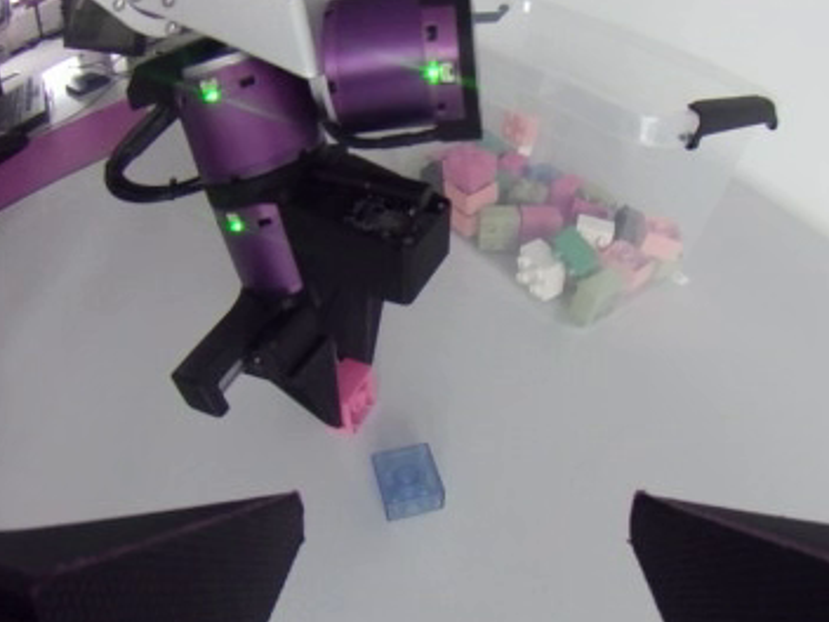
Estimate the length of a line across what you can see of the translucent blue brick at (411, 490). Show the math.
Physical size ~ 3.6 cm
Opposite edges: (401, 449), (417, 515)
Size in the image = sqrt((417 - 401)**2 + (515 - 449)**2) = 68 px
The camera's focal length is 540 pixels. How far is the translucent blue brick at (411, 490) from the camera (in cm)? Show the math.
Depth = focal length * physical size / size in the image = 540 * 3.6 / 68 = 28.6 cm
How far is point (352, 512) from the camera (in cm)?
27.6
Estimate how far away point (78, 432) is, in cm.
28.6
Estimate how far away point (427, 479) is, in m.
0.270
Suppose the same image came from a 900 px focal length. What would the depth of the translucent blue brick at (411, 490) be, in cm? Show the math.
Depth = focal length * physical size / size in the image = 900 * 3.6 / 68 = 47.6 cm
